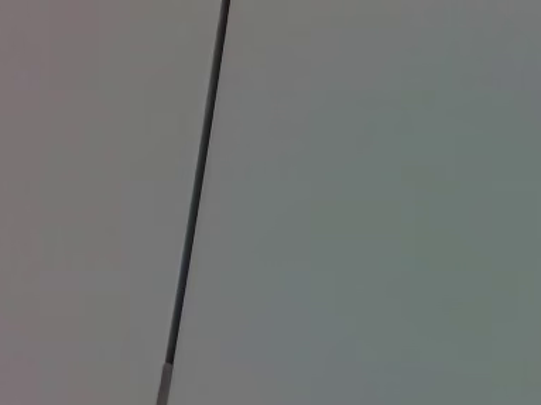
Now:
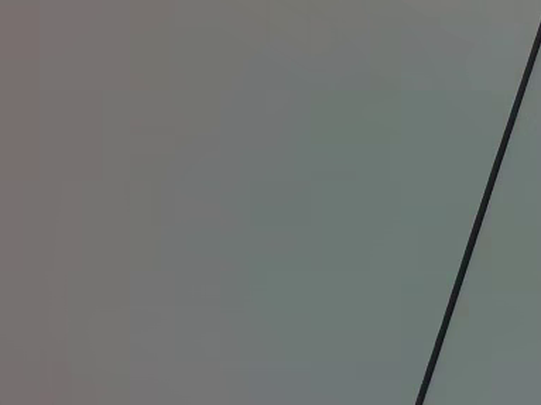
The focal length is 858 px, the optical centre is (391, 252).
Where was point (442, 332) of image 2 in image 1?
[200, 165]
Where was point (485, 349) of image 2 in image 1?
[249, 175]
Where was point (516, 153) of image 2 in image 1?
out of view
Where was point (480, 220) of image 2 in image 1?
[223, 34]
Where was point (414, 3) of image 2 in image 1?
out of view
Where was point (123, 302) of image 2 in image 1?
out of view
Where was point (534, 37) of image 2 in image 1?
out of view
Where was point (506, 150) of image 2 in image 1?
out of view
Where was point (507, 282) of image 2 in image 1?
[263, 99]
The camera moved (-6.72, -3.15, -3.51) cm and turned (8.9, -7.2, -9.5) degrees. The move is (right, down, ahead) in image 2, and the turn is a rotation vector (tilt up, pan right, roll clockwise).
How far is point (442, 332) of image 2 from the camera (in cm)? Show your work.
In image 1: (200, 165)
Lens distortion: small
With the camera's turn undone = (200, 165) rotated by (-8.9, 7.2, 9.5) degrees = (317, 278)
Parallax in x = 317 - 442 = -125 px
Pixels from centre = 317 - 391 = -74 px
Depth = (focal length × move right - pixels from centre × move ahead) / parallax = (858 × (-6.72) - (-74) × (-3.51)) / (-125) = (-5765.76 - 259.74) / (-125) = -6025.5 / (-125) = 48.2 cm
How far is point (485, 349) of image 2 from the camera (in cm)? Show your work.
In image 1: (249, 175)
Lens distortion: small
With the camera's turn undone = (249, 175) rotated by (-8.9, 7.2, 9.5) degrees = (362, 295)
Parallax in x = 362 - 485 = -123 px
Pixels from centre = 362 - 391 = -29 px
Depth = (focal length × move right - pixels from centre × move ahead) / parallax = (858 × (-6.72) - (-29) × (-3.51)) / (-123) = (-5765.76 - 101.79) / (-123) = -5867.55 / (-123) = 47.7 cm
